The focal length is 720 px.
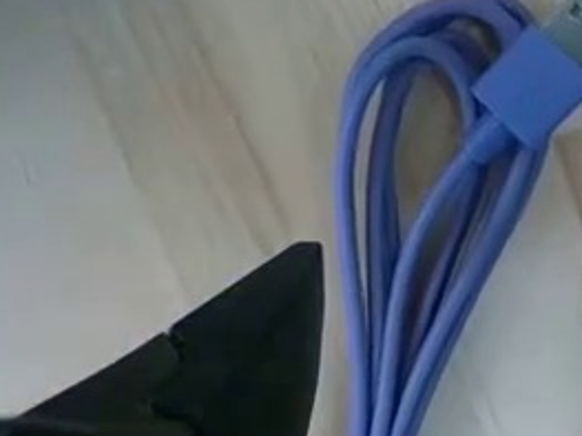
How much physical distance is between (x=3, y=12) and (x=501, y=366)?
114 millimetres

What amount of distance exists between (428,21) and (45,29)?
0.07 m

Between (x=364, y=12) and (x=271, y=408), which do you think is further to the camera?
(x=364, y=12)

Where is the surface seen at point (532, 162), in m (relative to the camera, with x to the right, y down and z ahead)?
(0.043, -0.010, 0.123)

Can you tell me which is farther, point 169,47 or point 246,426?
point 169,47

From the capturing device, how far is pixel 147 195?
14.0 centimetres

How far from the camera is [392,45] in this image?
0.398 ft

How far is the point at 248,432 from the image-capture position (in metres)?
0.07

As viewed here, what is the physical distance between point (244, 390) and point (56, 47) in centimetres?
8.8

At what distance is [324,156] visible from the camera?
0.13 metres

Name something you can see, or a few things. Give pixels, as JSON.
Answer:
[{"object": "purple USB cable", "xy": [432, 229]}]

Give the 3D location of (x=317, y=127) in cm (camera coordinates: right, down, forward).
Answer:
(0.5, -1.7, 13.3)

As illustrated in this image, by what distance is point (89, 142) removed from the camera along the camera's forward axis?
0.14 metres

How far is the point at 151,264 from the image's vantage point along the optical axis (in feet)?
0.47

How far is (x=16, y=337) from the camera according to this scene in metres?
0.15

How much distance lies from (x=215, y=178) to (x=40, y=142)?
32 mm

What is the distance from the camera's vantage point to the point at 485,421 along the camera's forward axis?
0.475ft
